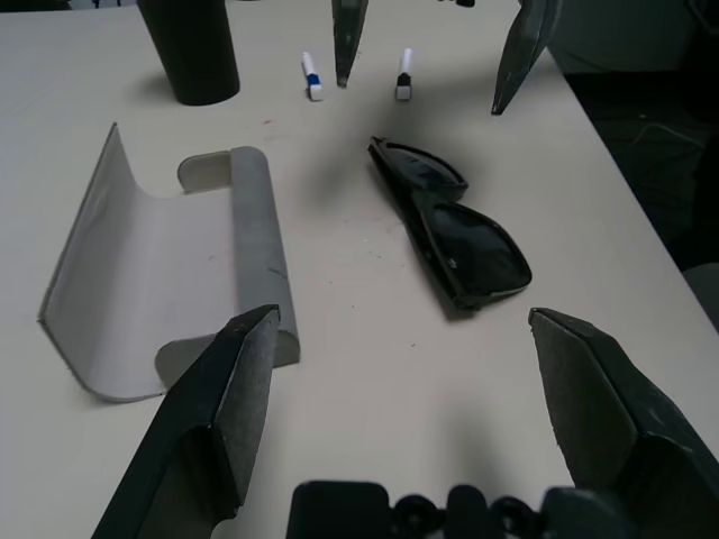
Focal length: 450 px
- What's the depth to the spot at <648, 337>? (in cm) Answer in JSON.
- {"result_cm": 18.0}
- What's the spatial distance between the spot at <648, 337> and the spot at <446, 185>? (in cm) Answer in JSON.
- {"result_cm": 12.4}
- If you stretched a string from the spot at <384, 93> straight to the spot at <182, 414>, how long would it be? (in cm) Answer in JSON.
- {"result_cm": 35.5}
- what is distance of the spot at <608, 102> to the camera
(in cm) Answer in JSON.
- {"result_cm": 190.5}
